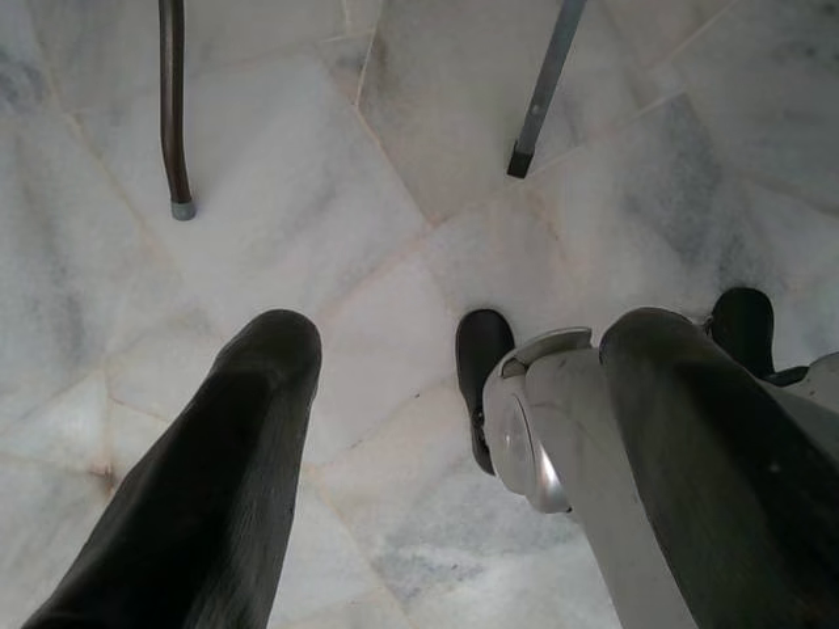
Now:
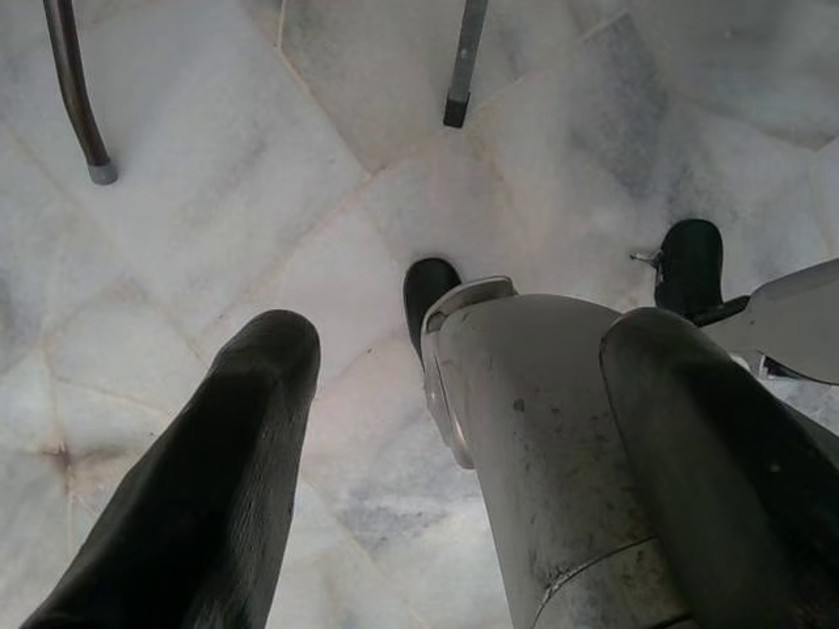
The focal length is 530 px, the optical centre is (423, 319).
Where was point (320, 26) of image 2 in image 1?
[396, 89]
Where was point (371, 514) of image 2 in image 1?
[406, 563]
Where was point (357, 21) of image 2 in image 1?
[430, 86]
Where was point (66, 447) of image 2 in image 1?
[112, 469]
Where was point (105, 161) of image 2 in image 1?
[187, 199]
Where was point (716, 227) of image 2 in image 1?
[767, 297]
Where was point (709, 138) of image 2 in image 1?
[762, 211]
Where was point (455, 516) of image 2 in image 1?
[491, 572]
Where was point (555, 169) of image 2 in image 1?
[609, 232]
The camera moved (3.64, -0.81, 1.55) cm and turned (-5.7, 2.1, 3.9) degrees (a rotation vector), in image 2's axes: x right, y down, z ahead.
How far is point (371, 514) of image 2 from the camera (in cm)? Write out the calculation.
Match in image 1: (406, 563)
Lens distortion: small
With the camera's turn undone = (406, 563) rotated by (5.7, -2.1, -3.9) degrees = (402, 503)
Parallax in x = 402 - 371 = 31 px
Pixels from centre = 402 - 423 = -21 px
Depth = (focal length * move right - pixels from centre * move ahead) / parallax = (530 * 3.64 - (-21) * 1.55) / 31 = (1929.2 - (-32.55)) / 31 = 1961.75 / 31 = 63.3 cm
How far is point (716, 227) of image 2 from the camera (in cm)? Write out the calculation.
Match in image 1: (767, 297)
Lens distortion: small
With the camera's turn undone = (767, 297) rotated by (5.7, -2.1, -3.9) degrees = (740, 222)
Parallax in x = 740 - 716 = 24 px
Pixels from centre = 740 - 423 = 317 px
Depth = (focal length * move right - pixels from centre * move ahead) / parallax = (530 * 3.64 - 317 * 1.55) / 24 = (1929.2 - 491.35) / 24 = 1437.85 / 24 = 59.9 cm
